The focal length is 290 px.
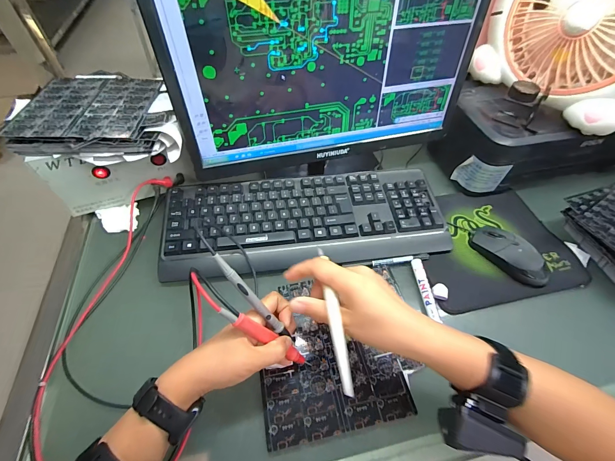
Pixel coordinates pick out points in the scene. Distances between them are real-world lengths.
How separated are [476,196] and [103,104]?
62.4 centimetres

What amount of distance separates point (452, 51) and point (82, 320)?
25.05 inches

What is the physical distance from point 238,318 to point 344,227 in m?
0.227

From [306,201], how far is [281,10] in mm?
248

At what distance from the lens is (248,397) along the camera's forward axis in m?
0.345

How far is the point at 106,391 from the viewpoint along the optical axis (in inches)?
14.39

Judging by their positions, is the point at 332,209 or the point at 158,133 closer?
the point at 158,133

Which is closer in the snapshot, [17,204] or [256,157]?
[256,157]

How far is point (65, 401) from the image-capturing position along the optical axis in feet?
1.102

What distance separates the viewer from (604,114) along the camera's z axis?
1.434ft

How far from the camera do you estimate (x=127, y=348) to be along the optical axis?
1.300ft

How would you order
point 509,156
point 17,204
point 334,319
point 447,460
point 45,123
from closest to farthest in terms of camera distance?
point 334,319 < point 447,460 < point 45,123 < point 509,156 < point 17,204

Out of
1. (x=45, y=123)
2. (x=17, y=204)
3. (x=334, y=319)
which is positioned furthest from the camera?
(x=17, y=204)

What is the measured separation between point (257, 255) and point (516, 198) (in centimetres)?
49.0

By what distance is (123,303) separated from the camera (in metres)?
0.410

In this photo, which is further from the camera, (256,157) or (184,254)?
(256,157)

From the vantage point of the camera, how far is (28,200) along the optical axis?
134.4 centimetres

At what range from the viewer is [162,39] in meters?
0.332

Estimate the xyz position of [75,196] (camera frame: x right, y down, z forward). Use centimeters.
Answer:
(-34.8, -5.1, 44.1)

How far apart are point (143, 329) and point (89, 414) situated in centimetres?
10.6

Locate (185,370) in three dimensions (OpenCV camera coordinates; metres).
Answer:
(-0.115, 0.132, 0.277)

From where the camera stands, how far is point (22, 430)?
31.0cm

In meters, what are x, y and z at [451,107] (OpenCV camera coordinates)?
(0.244, -0.209, 0.501)
